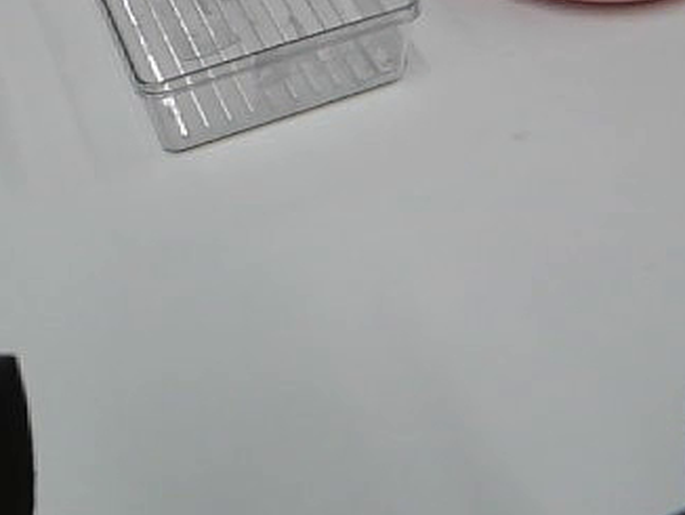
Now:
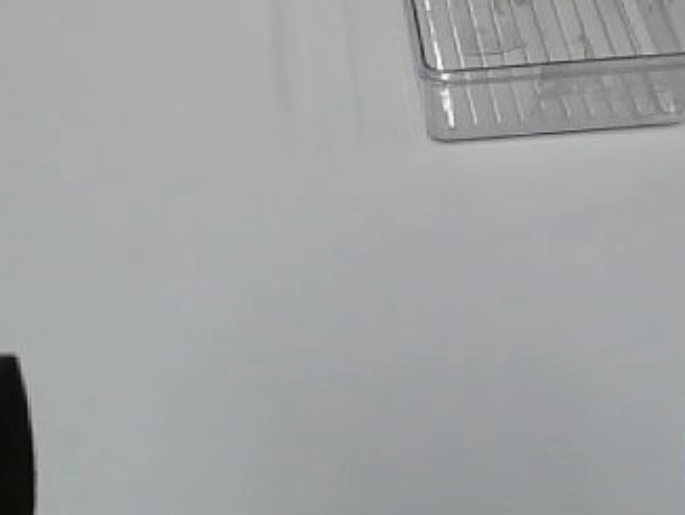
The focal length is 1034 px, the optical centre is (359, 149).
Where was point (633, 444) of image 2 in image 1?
[421, 390]
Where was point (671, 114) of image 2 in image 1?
[388, 73]
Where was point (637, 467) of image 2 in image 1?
[429, 410]
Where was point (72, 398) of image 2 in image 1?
out of view
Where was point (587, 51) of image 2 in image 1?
[298, 31]
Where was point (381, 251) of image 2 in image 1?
[141, 275]
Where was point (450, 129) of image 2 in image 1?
[184, 138]
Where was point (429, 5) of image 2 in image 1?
[136, 20]
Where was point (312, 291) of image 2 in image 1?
[78, 335]
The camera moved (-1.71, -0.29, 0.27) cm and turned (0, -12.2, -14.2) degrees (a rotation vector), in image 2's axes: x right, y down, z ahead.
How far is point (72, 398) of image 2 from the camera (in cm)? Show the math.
Same point in image 1: out of view, so can't triangulate
Depth by eye ≈ 39.2 cm
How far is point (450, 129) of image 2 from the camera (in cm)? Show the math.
Same point in image 1: (184, 138)
Lens distortion: small
With the camera's turn undone = (184, 138) rotated by (0, 12.2, 14.2) degrees = (412, 123)
Parallax in x = 412 - 450 = -38 px
Pixels from centre = 412 - 359 = 53 px
Depth = (focal length * move right - pixels from centre * move ahead) / parallax = (1034 * (-1.71) - 53 * 0.27) / (-38) = (-1768.14 - 14.31) / (-38) = -1782.45 / (-38) = 46.9 cm
